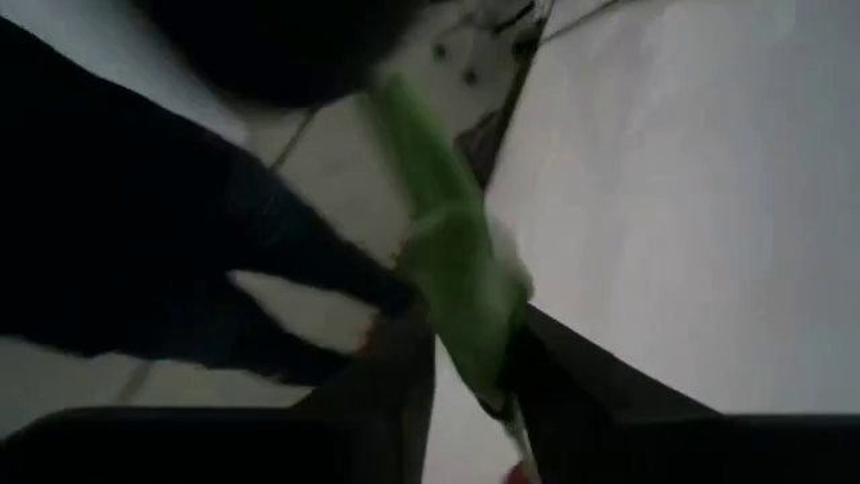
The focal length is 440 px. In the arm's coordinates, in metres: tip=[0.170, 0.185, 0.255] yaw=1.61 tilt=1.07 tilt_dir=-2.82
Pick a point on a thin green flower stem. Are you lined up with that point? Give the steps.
Thin green flower stem: at (450, 256)
Spot straight below the gripper: (475, 318)
Gap right in the picture ≈ 0.006 m (measured parallel to the ground, though from here the point appears left of the landing spot)
Gap up in the picture ≈ -0.002 m
Picture right, in the arm's axes = (cos(yaw), sin(yaw)) = (cos(1.61), sin(1.61)) = (-0.039, 0.999)
Picture up, in the arm's axes = (-sin(yaw), cos(yaw)) = (-0.999, -0.039)
Move = gap right × picture right + gap up × picture up = 0.006 × (-0.039, 0.999) + (-0.002) × (-0.999, -0.039) = (0.002, 0.006) m
Target = tip + move = (0.170, 0.185) + (0.002, 0.006) = (0.172, 0.191) m
Distance to move = √(0.002² + 0.006²) = 0.006 m
Lined up (within 0.02 m)? 0.006 < 0.02, so yes
